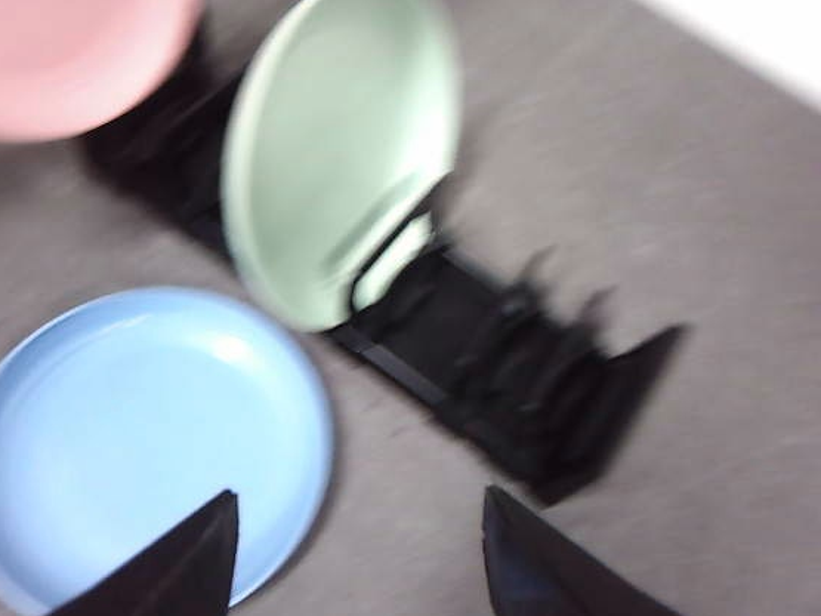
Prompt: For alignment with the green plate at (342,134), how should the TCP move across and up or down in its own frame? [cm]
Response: Left: 1.1 centimetres, up: 4.8 centimetres.

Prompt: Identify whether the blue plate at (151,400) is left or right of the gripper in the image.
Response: Left.

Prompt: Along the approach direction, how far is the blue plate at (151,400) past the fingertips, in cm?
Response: 26.9 centimetres.

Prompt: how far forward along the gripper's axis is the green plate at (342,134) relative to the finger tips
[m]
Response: 0.326 metres.

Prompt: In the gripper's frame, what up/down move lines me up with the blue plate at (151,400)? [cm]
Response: Down: 10.6 centimetres.

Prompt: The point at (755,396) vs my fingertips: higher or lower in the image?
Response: Higher.

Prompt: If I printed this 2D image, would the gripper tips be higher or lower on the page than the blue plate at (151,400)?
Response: Lower.

